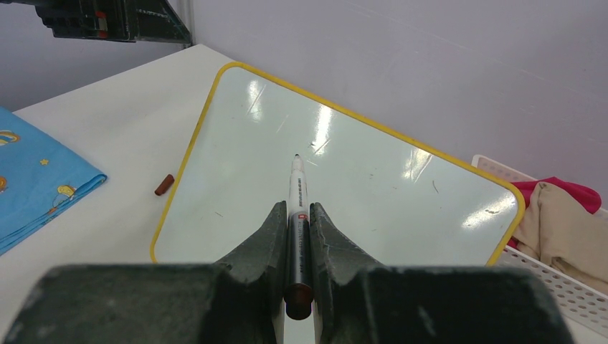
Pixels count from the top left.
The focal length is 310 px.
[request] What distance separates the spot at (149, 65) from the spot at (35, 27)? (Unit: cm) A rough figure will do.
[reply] ~22 cm
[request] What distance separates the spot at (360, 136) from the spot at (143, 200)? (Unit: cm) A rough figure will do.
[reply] ~37 cm
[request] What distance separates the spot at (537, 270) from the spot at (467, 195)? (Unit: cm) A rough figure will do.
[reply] ~27 cm
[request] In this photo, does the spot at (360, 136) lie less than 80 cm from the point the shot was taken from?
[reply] Yep
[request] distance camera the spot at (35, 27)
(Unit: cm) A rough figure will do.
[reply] ~59 cm
